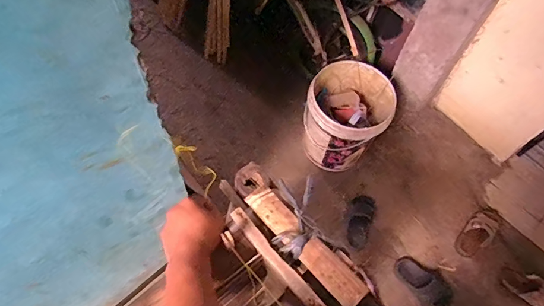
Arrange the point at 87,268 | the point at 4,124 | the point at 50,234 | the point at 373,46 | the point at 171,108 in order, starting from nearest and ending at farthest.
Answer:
1. the point at 4,124
2. the point at 50,234
3. the point at 87,268
4. the point at 373,46
5. the point at 171,108

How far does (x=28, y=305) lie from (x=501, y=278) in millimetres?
1532

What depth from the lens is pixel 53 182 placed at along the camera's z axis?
1.950 feet

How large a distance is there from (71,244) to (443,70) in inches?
51.05

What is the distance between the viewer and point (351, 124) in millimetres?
1413

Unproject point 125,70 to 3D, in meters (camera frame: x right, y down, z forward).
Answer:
(-0.197, -0.110, 0.520)

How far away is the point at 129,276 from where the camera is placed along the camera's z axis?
3.692 feet

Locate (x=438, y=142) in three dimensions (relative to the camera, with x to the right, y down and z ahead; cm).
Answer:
(73.2, -4.6, 170.9)

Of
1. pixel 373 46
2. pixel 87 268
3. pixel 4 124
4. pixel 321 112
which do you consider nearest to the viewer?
pixel 4 124

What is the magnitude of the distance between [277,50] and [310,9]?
0.249m

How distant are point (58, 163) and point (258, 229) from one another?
0.307 m

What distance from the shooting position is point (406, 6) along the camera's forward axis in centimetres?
145.0

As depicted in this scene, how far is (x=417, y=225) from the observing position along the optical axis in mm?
1551

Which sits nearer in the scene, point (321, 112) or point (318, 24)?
point (321, 112)

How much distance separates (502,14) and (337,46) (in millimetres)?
625

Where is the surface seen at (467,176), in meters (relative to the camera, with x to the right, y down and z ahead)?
(0.830, 0.100, 1.655)

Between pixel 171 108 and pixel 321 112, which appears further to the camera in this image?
pixel 171 108

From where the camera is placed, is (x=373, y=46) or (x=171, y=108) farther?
(x=171, y=108)

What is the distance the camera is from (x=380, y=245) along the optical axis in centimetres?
152.5

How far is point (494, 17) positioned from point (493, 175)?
0.695 metres

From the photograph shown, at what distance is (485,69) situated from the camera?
148.8 centimetres

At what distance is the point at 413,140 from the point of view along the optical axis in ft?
5.595

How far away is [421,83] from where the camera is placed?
4.917 ft
